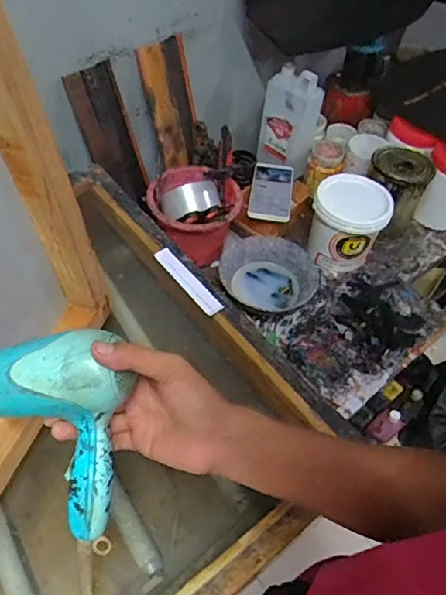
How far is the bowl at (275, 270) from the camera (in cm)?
82.8
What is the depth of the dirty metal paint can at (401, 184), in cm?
90.9
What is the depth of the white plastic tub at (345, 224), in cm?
86.0
